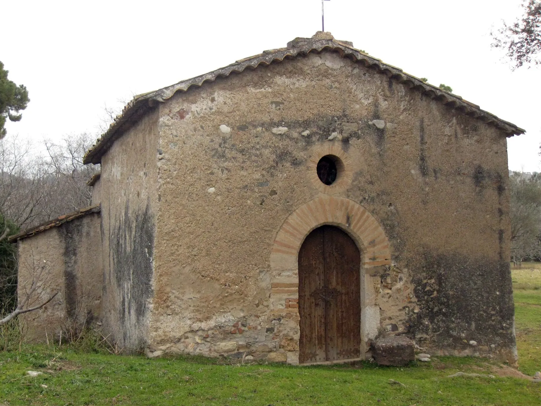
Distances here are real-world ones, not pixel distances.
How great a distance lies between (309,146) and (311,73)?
1163 mm

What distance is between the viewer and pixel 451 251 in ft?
29.2

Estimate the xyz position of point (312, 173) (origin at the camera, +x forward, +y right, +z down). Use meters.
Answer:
(8.20, 0.64, -0.46)

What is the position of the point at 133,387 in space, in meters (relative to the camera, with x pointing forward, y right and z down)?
(6.06, -1.55, 2.09)

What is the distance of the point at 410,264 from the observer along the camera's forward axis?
864cm

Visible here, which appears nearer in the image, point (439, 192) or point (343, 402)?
point (343, 402)

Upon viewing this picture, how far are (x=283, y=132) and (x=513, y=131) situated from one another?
413cm

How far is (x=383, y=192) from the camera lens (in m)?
8.59

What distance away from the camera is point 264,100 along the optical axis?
8.06m

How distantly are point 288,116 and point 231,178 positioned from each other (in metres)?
1.32

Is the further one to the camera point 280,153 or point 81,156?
point 81,156

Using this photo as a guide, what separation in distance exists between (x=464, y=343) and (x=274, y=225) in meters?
3.76

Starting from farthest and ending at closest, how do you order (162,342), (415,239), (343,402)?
(415,239) → (162,342) → (343,402)

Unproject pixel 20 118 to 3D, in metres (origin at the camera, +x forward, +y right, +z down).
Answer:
(18.55, -8.71, -2.95)

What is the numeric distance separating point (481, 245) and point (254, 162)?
4.17m

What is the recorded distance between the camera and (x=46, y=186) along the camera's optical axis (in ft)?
81.8

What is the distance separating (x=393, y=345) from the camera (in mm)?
8040

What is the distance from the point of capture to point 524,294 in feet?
66.5

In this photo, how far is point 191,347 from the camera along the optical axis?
7.47 m

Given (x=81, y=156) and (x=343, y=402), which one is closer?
(x=343, y=402)

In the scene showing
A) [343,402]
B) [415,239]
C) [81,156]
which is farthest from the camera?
[81,156]

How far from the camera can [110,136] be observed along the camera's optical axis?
957cm

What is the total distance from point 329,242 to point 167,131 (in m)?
3.05
